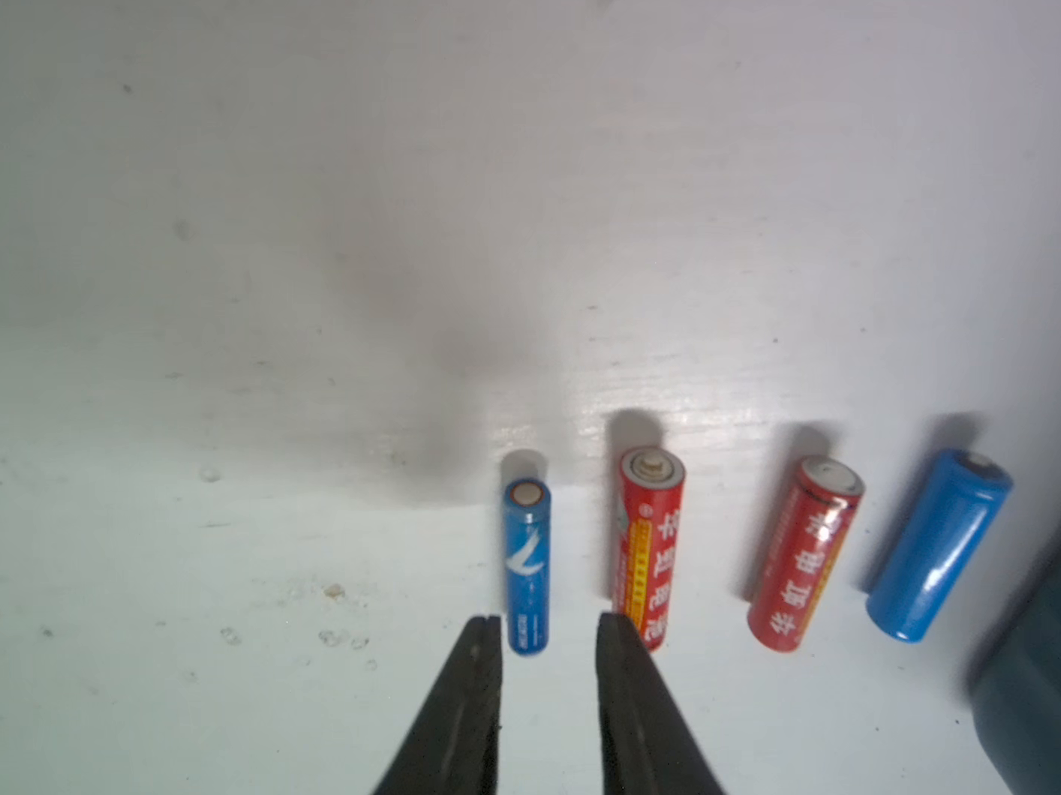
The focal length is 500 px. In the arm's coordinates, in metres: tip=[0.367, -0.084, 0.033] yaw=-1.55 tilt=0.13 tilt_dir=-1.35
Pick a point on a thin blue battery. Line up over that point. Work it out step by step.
Thin blue battery: at (526, 567)
Spot straight below the gripper: (547, 573)
Gap right in the picture ≈ -0.004 m
Gap up in the picture ≈ 0.002 m
Picture right, in the arm's axes = (cos(yaw), sin(yaw)) = (cos(-1.55), sin(-1.55)) = (0.021, -1.000)
Picture up, in the arm's axes = (-sin(yaw), cos(yaw)) = (1.000, 0.021)
Move = gap right × picture right + gap up × picture up = -0.004 × (0.021, -1.000) + 0.002 × (1.000, 0.021) = (0.002, 0.004) m
Goal = tip + move = (0.367, -0.084) + (0.002, 0.004) = (0.369, -0.080) m
Distance to move = √(0.002² + 0.004²) = 0.004 m
Lined up to begin with (within 0.02 m)? 0.004 < 0.02, so yes
